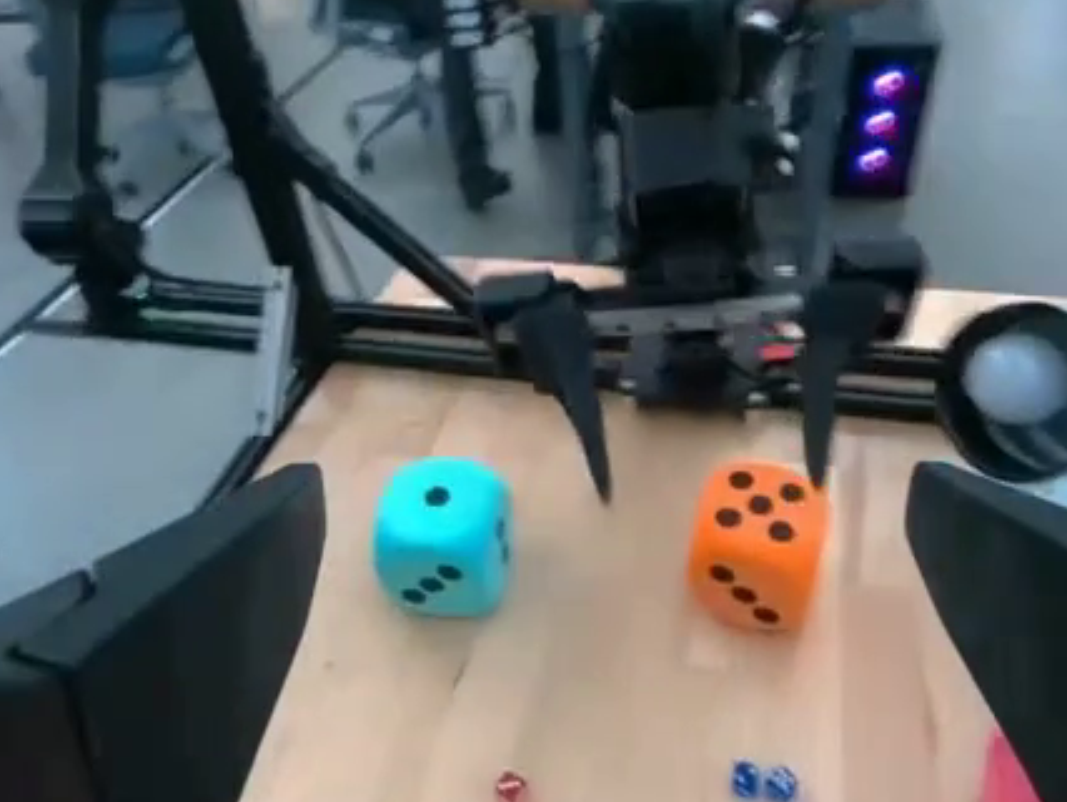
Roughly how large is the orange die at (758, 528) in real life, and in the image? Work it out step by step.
Physical size ≈ 11.0 cm
Edge pixels: (742, 630), (770, 462)
Size in pixels = √((770 − 742)² + (630 − 462)²) = 170 px
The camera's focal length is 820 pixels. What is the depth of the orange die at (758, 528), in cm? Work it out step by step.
Distance = focal length × physical size ÷ size in pixels = 820 × 11.0 ÷ 170 = 53.1 cm
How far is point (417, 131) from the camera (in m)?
3.079
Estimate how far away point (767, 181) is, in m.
0.308
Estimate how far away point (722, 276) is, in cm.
32.8
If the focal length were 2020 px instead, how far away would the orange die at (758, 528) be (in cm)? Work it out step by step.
Distance = focal length × physical size ÷ size in pixels = 2020 × 11.0 ÷ 170 = 130.7 cm
